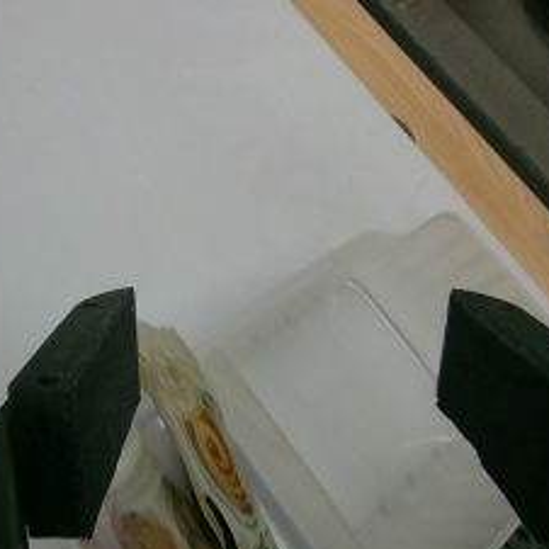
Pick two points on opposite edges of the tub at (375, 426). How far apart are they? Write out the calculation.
Real size ≈ 18.0 cm
Edges: (309, 267), (501, 544)
Size in the image = √((501 − 309)² + (544 − 267)²) = 337 px
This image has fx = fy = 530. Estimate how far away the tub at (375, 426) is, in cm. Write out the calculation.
Distance from the camera = focal length × real size ÷ size in the image = 530 × 18.0 ÷ 337 = 28.3 cm
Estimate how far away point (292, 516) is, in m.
0.282
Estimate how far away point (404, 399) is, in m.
0.324
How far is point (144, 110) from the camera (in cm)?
36.1
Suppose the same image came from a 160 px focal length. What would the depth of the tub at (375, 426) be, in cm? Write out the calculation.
Distance from the camera = focal length × real size ÷ size in the image = 160 × 18.0 ÷ 337 = 8.5 cm
